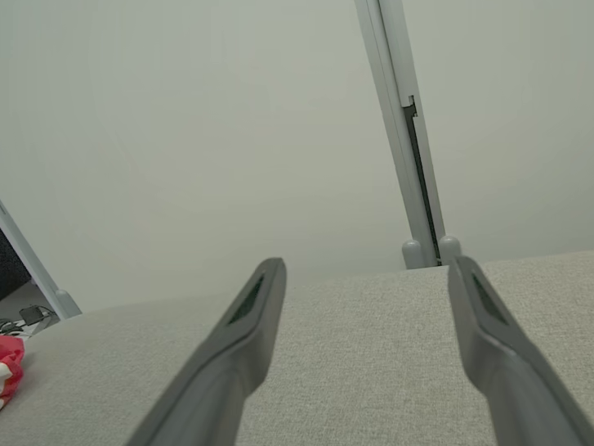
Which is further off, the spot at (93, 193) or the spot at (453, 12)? the spot at (93, 193)
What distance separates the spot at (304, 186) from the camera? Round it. about 31 inches
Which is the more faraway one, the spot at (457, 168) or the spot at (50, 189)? the spot at (50, 189)
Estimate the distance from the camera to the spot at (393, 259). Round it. about 31 inches
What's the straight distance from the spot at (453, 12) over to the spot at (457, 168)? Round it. about 9 inches
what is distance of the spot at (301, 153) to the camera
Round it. about 30 inches
